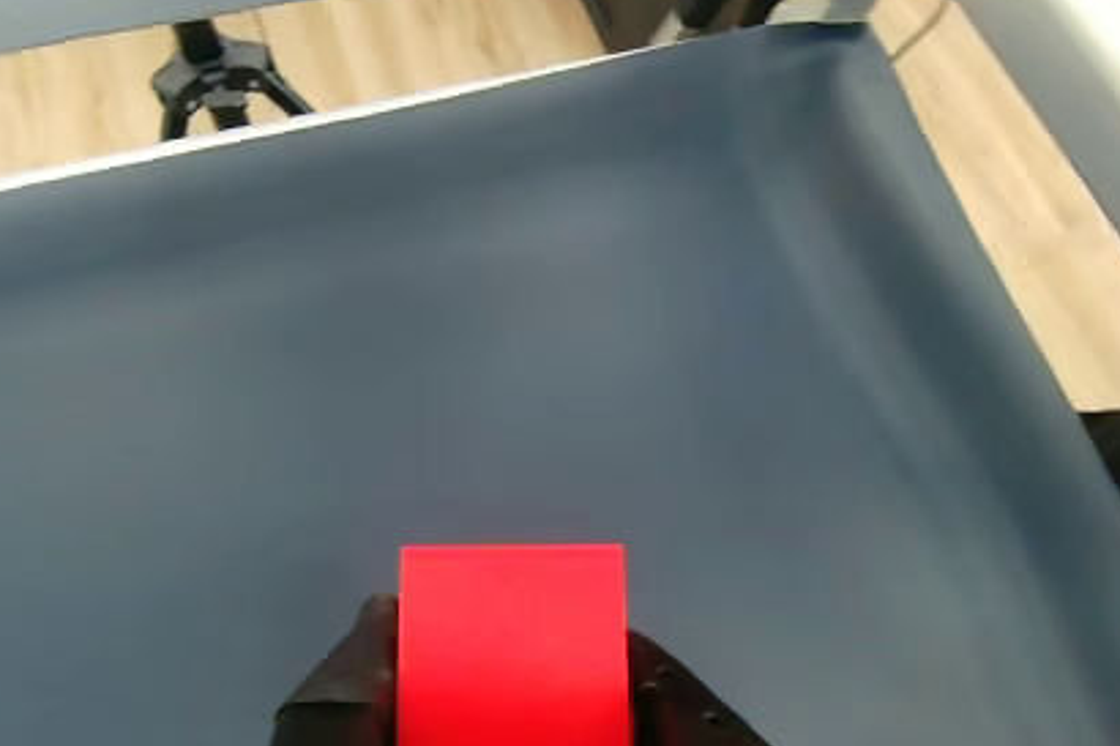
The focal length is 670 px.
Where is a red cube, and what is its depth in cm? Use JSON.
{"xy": [509, 665], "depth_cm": 11.4}
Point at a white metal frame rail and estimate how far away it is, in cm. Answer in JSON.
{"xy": [1104, 31], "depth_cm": 19.7}
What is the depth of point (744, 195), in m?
0.279
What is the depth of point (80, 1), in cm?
19.9
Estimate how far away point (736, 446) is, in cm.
24.5
